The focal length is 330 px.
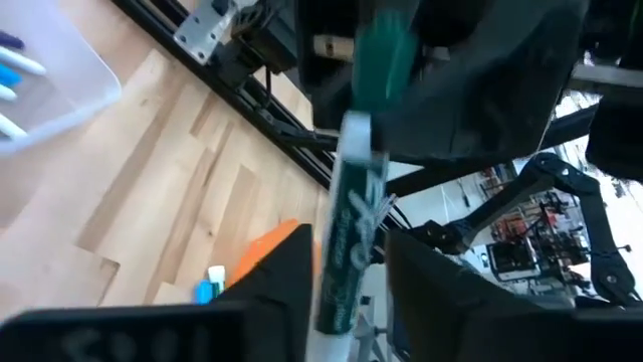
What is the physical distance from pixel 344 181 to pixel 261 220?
406mm

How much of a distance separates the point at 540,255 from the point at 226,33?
4.750 m

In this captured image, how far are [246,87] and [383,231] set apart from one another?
17.04 inches

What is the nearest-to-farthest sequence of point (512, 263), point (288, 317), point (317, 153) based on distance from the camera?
point (288, 317) < point (317, 153) < point (512, 263)

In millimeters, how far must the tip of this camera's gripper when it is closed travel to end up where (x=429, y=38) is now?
95

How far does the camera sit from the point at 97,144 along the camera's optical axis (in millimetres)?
326

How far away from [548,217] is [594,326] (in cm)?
506.6

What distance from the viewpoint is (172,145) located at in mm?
395

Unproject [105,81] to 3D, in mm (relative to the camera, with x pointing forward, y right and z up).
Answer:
(295, -200, 94)

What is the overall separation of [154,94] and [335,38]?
312 mm

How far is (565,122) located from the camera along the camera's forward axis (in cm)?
45.2

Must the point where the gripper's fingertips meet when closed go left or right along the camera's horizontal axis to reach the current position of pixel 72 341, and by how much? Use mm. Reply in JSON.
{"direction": "left", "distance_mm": 38}

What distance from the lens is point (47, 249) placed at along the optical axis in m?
0.267

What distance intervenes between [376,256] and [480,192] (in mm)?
4802

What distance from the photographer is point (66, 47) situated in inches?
11.66

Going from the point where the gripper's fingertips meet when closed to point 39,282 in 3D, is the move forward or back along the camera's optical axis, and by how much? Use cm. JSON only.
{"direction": "forward", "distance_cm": 14.7}

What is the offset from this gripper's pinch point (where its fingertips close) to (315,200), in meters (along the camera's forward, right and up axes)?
(0.492, -0.026, -0.012)

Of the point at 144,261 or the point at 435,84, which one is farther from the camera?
the point at 144,261

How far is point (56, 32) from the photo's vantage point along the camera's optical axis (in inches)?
11.59

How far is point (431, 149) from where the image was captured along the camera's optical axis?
101 mm

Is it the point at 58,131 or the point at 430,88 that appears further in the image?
the point at 58,131

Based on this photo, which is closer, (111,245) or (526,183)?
(111,245)

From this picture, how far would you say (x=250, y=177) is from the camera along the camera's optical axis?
0.484 meters

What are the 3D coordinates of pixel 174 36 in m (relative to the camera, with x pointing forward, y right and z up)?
(0.429, -0.199, 0.196)

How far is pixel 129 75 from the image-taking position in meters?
0.378

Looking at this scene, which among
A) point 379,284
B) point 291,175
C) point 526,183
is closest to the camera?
point 291,175

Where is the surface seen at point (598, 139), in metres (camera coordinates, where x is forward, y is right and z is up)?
(0.128, 0.109, 0.018)
